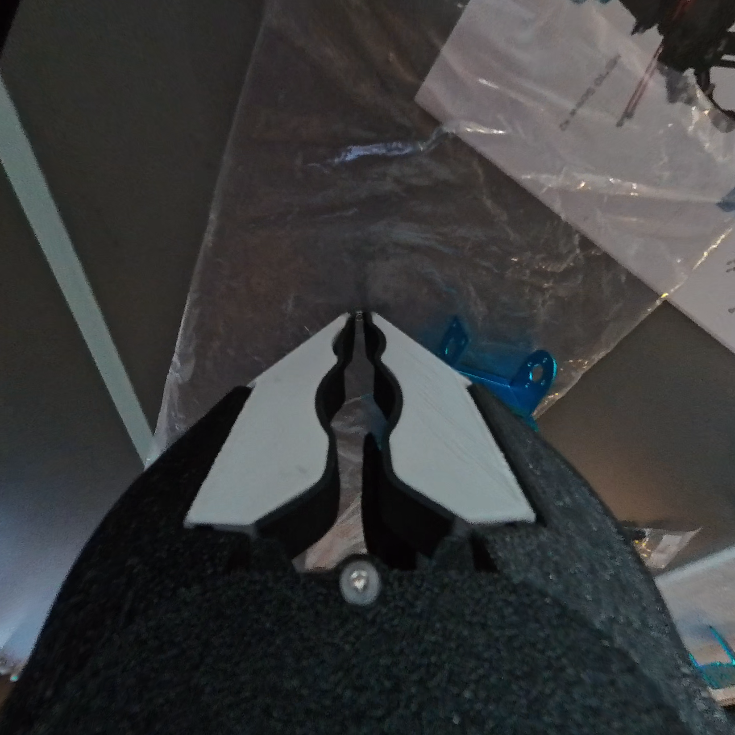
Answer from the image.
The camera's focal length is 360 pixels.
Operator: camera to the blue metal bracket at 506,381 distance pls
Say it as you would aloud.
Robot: one hundred seventy-four millimetres
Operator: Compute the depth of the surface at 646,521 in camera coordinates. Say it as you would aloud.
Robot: two hundred thirty-seven millimetres
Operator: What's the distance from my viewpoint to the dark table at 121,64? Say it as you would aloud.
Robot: one hundred eight millimetres
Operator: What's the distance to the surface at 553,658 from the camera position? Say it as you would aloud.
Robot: forty-six millimetres
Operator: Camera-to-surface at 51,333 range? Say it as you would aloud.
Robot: one hundred sixty-two millimetres
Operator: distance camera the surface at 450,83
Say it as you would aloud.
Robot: one hundred ten millimetres
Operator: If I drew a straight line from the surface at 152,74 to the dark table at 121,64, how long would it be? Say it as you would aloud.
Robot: nine millimetres
